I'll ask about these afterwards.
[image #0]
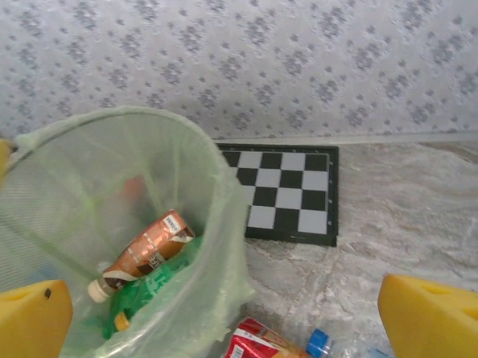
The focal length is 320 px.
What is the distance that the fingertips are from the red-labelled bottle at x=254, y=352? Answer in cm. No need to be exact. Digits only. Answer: 34
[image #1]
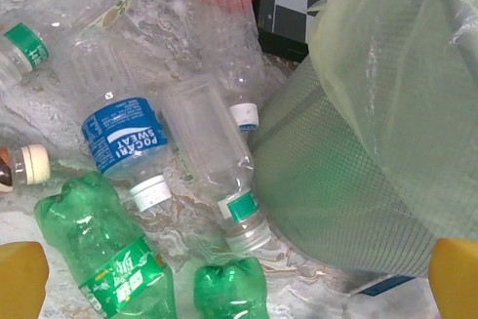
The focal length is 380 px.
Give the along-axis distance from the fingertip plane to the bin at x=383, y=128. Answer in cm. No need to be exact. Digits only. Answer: 10
